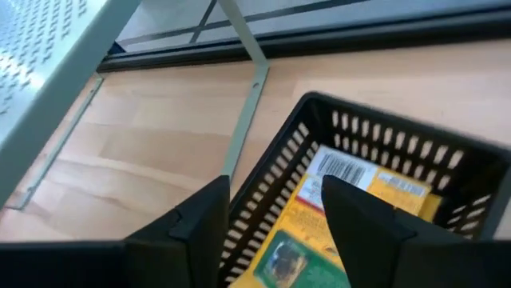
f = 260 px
Please say distance from gripper finger tip until the black basket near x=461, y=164. Measure in cm. Approximately 9.8 cm
